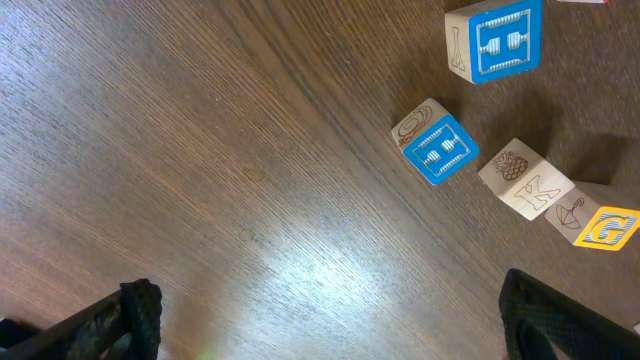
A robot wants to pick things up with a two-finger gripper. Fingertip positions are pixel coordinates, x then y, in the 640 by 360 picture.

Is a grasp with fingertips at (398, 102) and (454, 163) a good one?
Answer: Yes

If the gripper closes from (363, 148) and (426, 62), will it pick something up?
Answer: No

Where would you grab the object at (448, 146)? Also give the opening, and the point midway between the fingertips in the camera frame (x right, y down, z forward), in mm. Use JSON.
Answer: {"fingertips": [[393, 168], [462, 91]], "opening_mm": 57, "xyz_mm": [60, -27, 185]}

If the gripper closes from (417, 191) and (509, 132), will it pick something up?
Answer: No

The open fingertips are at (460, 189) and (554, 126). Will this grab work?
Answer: Yes

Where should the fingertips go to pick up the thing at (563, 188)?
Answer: [[473, 210], [565, 128]]

